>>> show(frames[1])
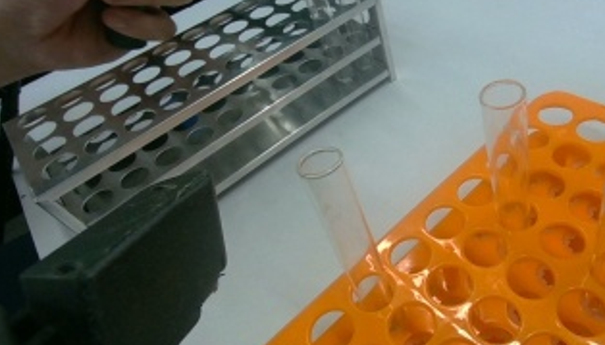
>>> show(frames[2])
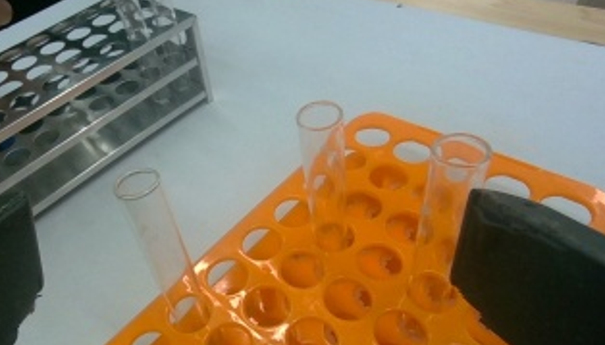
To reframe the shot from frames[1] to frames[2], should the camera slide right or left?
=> Right
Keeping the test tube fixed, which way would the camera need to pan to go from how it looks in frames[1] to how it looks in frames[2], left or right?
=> Right
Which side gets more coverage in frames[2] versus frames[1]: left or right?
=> Right
